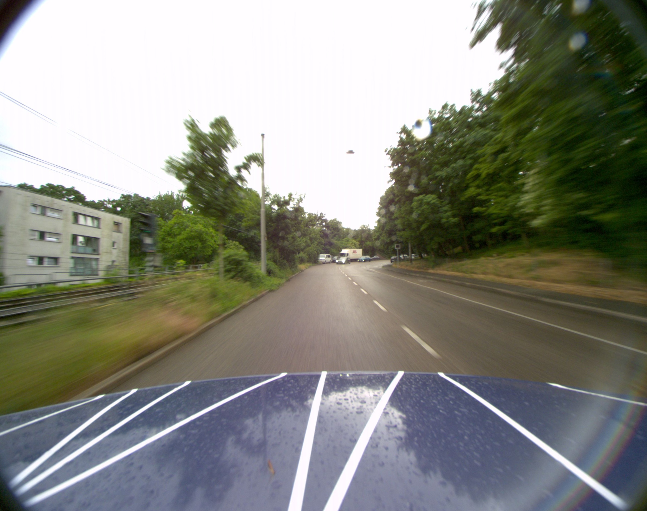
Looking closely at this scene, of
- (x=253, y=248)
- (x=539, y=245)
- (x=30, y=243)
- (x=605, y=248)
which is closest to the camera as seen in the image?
(x=605, y=248)

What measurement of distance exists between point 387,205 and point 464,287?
14.5m

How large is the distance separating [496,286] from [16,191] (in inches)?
1611

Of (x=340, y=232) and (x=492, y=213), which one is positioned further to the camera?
(x=340, y=232)

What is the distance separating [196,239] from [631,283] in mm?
45039

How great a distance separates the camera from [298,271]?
73.4ft

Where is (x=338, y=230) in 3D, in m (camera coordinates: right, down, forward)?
(4.90, -9.61, 78.44)

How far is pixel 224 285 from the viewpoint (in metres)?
8.29

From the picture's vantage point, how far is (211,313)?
5.88m

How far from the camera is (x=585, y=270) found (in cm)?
799

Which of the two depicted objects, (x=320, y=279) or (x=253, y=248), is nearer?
(x=320, y=279)

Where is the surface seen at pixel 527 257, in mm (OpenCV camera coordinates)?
(11931, -5, 13374)

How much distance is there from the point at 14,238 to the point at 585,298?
41.5 m

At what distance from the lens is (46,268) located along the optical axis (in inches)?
959

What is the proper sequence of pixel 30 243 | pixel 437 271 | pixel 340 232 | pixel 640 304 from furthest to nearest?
pixel 340 232
pixel 30 243
pixel 437 271
pixel 640 304

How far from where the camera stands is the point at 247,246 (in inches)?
1976

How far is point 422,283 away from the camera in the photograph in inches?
548

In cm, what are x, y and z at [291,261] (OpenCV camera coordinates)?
(-290, 33, 2006)

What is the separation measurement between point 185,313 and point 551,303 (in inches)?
427

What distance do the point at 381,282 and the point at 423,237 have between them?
823 centimetres

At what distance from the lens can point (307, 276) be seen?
19398 millimetres

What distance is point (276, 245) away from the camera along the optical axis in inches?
744

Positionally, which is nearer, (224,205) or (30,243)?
(224,205)
